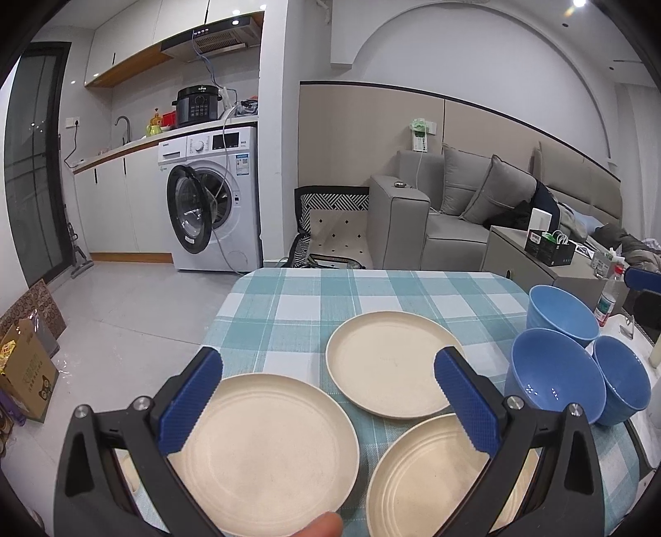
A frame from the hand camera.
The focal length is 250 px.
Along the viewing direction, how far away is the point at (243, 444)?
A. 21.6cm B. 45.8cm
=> A. 21.6cm
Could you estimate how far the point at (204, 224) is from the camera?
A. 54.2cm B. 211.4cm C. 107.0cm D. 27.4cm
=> C. 107.0cm
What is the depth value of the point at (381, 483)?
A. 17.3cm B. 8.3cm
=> A. 17.3cm
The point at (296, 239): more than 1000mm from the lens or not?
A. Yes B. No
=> A. Yes
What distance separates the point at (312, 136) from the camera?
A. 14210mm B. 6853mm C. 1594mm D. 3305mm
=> C. 1594mm
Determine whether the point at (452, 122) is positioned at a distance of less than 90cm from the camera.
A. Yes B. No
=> B. No
